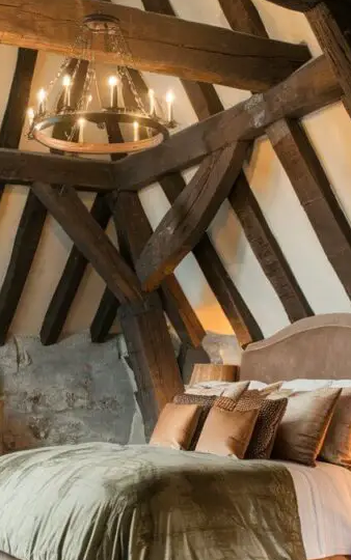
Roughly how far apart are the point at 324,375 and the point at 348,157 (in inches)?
51.3

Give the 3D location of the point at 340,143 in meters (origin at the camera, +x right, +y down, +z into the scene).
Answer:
(0.91, -0.76, 5.02)

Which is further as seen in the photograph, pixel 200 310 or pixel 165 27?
pixel 200 310

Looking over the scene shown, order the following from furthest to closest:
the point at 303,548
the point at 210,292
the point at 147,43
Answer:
the point at 210,292
the point at 147,43
the point at 303,548

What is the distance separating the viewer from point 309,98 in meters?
4.85

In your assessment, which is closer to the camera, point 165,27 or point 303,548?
point 303,548

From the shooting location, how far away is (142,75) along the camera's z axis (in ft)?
21.1

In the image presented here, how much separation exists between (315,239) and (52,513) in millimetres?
2442

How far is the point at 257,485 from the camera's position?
4006 mm

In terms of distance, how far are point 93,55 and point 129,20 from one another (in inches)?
10.3

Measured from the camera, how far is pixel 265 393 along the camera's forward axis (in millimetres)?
5147

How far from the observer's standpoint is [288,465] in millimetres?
4367

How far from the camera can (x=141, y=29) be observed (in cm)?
468

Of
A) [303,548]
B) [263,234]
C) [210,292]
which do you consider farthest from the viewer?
[210,292]

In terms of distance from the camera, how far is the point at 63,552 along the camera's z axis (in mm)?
3717

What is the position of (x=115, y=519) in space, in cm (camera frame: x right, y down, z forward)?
(-24, 93, 363)

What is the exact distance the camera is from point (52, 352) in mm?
8038

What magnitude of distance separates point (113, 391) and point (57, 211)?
237 centimetres

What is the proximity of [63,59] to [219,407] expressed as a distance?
9.14 feet

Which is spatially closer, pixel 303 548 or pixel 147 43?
pixel 303 548

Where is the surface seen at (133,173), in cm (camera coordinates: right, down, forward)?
(-31, -79, 671)

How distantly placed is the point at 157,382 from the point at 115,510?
10.2 ft

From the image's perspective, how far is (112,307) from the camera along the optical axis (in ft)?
25.7
